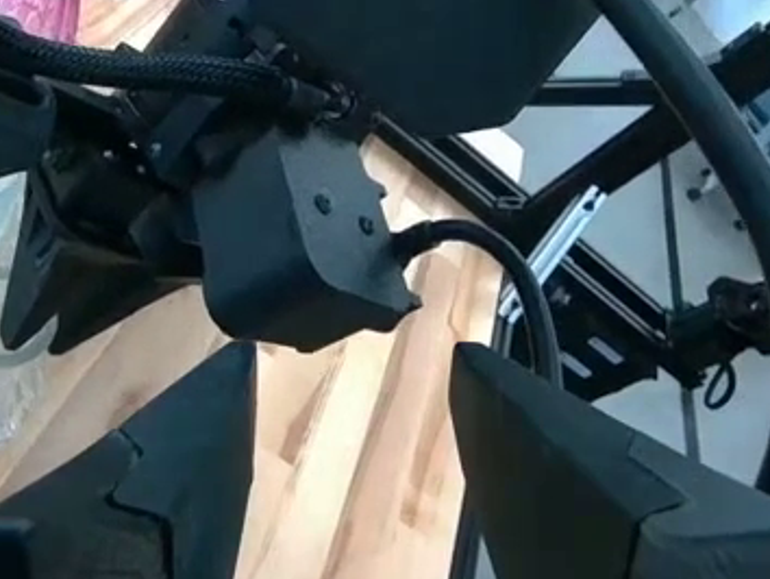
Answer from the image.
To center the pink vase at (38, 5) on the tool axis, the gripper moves 0.162 metres left and 0.051 metres up.
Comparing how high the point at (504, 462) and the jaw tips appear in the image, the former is lower.
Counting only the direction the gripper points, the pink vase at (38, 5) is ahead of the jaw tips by 0.329 metres.
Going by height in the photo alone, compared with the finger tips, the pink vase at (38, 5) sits higher.
